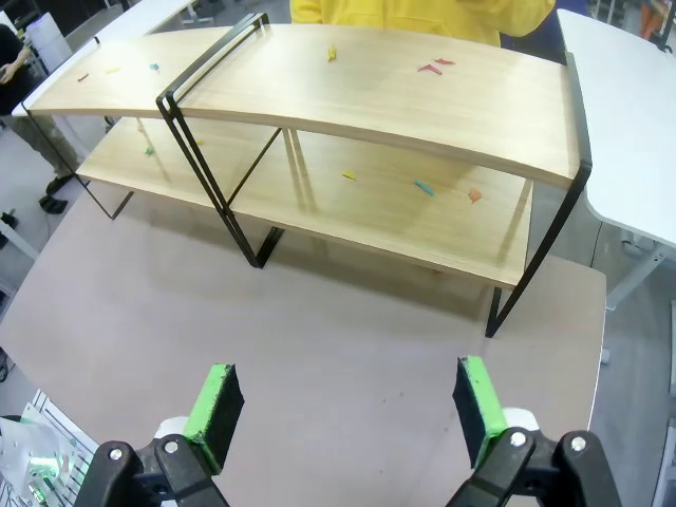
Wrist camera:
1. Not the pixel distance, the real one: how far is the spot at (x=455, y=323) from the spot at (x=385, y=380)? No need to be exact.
14 centimeters
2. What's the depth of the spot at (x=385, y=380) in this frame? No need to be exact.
53 centimeters
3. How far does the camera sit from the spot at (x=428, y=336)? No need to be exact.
56 centimeters
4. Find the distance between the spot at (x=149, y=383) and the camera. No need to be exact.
57 centimeters
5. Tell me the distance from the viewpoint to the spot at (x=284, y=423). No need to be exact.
52 centimeters
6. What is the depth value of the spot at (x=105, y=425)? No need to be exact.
53 centimeters
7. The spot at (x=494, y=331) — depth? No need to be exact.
51 centimeters
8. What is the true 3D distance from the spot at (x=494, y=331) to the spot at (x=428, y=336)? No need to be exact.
10 centimeters
